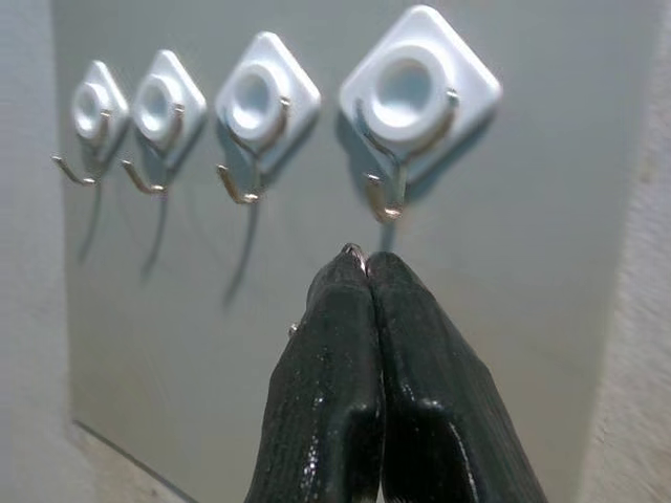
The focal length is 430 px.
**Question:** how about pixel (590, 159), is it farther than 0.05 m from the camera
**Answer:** Yes.

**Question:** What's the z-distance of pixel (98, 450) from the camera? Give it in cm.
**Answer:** 28.4 cm, roughly.

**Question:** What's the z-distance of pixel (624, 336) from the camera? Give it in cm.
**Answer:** Estimated at 11.5 cm.

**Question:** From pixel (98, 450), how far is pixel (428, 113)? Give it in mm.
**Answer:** Best guess: 305 mm.

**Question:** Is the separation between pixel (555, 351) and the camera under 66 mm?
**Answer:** No.

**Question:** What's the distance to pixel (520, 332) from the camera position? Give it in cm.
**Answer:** 12.7 cm, roughly.

